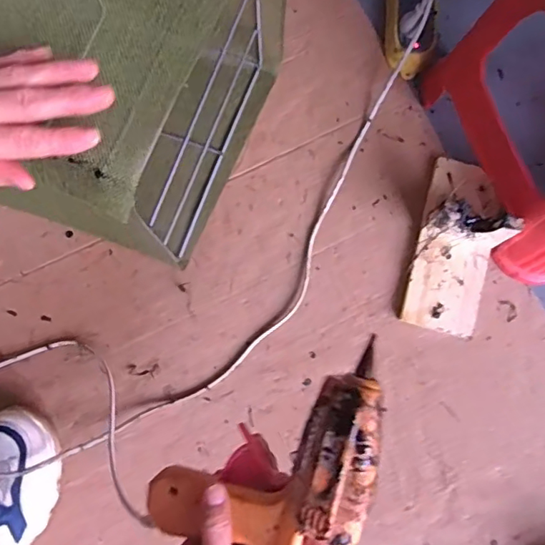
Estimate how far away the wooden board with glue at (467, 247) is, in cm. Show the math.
Opposite edges: (478, 166), (435, 331)
Real span: about 18.3 cm
Apparent span = sqrt((478 - 435)^2 + (331 - 166)^2) = 171 px
Focal length: about 520 px
Distance from the camera = focal length * real span / apparent span = 520 * 18.3 / 171 = 55.6 cm
